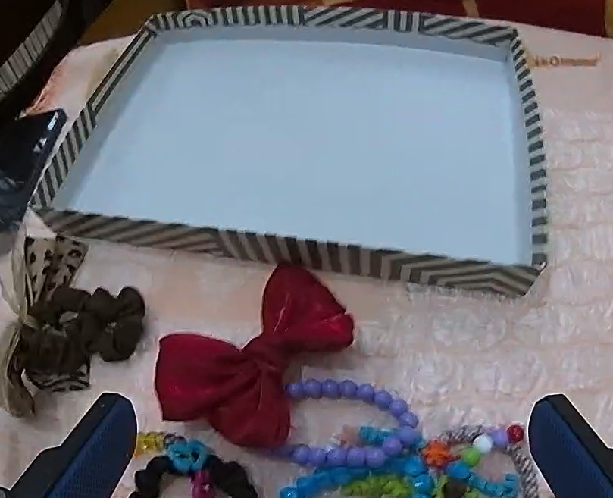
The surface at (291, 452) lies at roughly 8 inches from the camera.
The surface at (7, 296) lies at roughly 10 inches from the camera.
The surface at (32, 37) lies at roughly 21 inches from the camera.
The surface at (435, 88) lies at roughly 14 inches from the camera.
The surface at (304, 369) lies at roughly 9 inches from the camera.
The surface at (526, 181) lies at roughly 11 inches from the camera.
